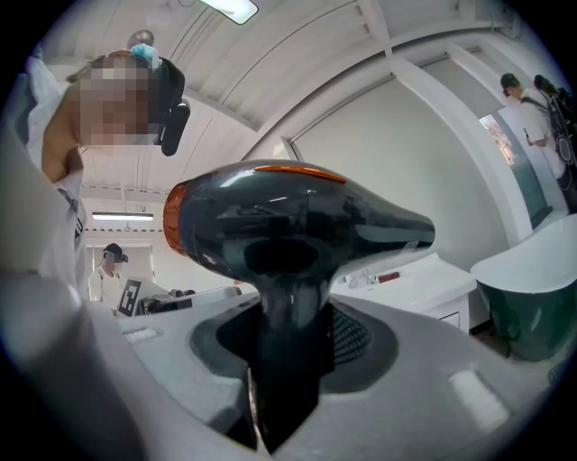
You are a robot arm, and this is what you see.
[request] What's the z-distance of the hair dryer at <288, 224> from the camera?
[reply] Approximately 0.065 meters.
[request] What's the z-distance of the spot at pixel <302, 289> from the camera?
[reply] Approximately 0.073 meters.
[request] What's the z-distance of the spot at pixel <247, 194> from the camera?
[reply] Approximately 0.065 meters.
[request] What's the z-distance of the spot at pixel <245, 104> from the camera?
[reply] Approximately 1.250 meters.
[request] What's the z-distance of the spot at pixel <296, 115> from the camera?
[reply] Approximately 1.387 meters.
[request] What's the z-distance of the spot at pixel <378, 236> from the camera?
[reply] Approximately 0.073 meters.
